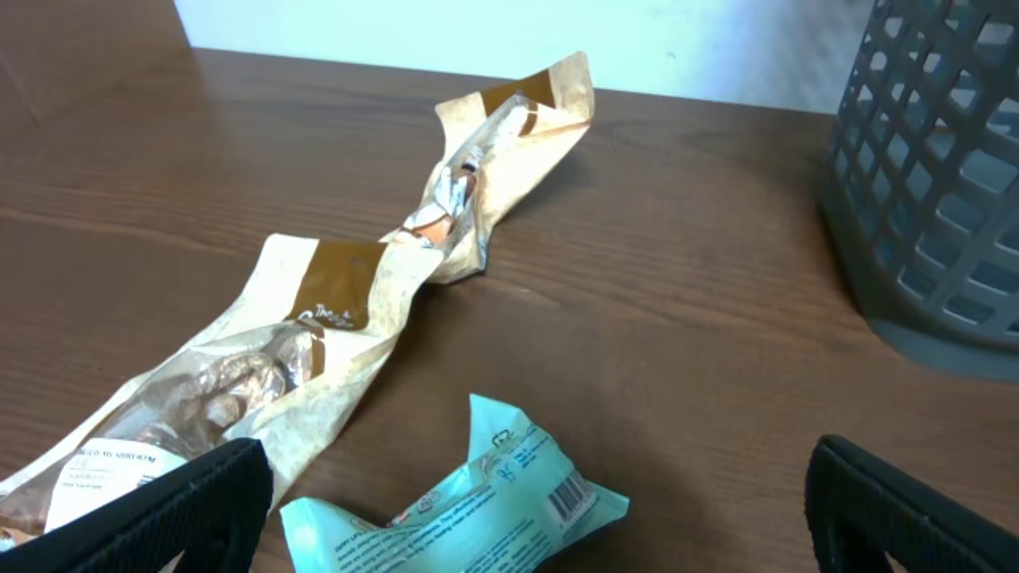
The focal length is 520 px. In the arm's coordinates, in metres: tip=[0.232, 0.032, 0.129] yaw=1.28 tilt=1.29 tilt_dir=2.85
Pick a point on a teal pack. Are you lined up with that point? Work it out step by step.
Teal pack: at (515, 506)
Going straight down, the gripper lands: below the picture
Gap right in the picture ≈ 0.004 m
Gap up in the picture ≈ 0.038 m
Picture right, in the arm's axes = (cos(yaw), sin(yaw)) = (cos(1.28), sin(1.28)) = (0.287, 0.958)
Picture up, in the arm's axes = (-sin(yaw), cos(yaw)) = (-0.958, 0.287)
Move = gap right * picture right + gap up * picture up = 0.004 * (0.287, 0.958) + 0.038 * (-0.958, 0.287) = (-0.035, 0.015) m
Goal = tip + move = (0.232, 0.032) + (-0.035, 0.015) = (0.197, 0.047) m
Length of the move = sqrt((-0.035)^2 + 0.015^2) = 0.038 m
Lined up (within 0.02 m)? 0.038 >= 0.02, so no
